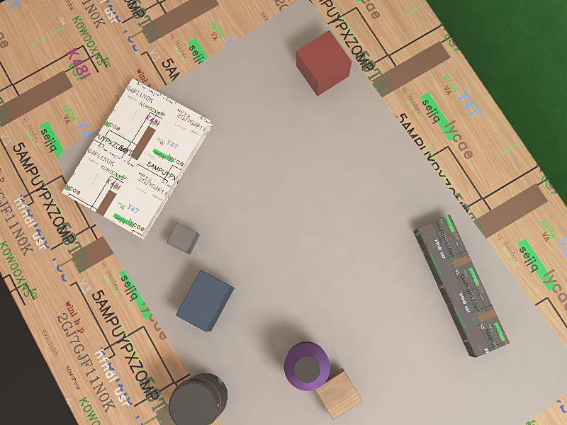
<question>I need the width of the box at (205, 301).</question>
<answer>About 0.049 metres.</answer>
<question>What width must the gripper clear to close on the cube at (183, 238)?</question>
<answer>About 0.036 metres.</answer>
